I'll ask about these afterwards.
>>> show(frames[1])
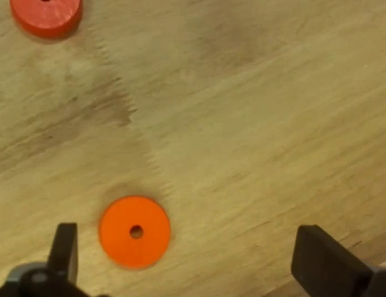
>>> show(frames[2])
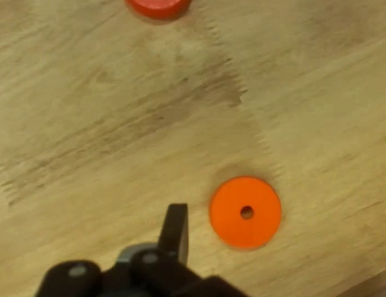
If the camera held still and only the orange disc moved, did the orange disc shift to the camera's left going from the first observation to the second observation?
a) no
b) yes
a) no
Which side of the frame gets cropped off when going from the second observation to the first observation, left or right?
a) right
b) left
b) left
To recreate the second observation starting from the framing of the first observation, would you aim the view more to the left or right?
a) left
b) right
a) left
